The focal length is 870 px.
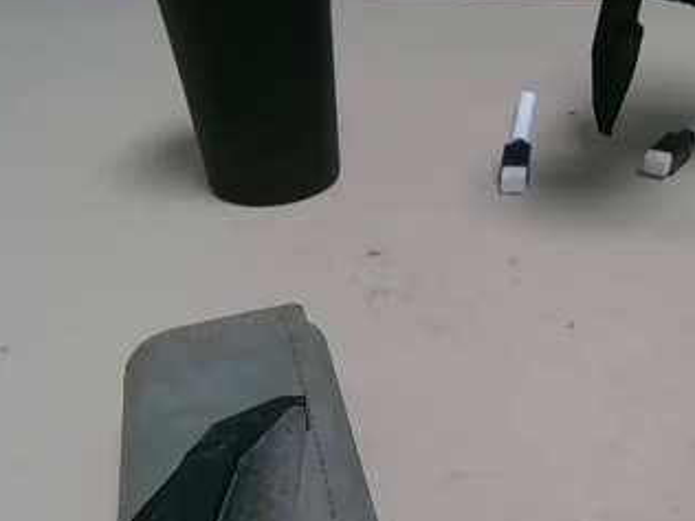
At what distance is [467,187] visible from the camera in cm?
38.1

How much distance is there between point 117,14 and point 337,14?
175mm

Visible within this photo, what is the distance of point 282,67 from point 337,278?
0.091 m

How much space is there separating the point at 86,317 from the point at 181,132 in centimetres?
17.3

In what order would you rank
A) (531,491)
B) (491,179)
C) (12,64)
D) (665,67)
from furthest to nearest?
(12,64) → (665,67) → (491,179) → (531,491)

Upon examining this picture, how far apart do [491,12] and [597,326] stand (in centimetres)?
40.5

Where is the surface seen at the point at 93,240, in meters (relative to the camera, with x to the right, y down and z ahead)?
(-0.103, -0.008, 0.375)

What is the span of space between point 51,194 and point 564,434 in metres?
0.278

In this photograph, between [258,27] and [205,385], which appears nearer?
[205,385]

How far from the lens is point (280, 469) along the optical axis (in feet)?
0.359

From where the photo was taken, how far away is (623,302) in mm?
290

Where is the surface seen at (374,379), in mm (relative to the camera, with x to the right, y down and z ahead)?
(9, 37, 270)

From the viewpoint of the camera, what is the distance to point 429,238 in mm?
345

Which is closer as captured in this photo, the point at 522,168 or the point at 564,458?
the point at 564,458

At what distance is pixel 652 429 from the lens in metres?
0.233

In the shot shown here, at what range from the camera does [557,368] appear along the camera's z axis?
26.3cm

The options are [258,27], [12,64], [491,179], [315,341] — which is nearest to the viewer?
[315,341]

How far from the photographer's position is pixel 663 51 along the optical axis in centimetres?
52.0

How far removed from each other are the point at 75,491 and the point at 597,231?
0.210 m

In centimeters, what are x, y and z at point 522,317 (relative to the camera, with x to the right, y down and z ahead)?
(6.0, 1.9, 29.0)

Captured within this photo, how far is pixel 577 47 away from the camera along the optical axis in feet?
1.782

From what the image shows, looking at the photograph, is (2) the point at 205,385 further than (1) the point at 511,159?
No

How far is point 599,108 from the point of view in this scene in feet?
1.238
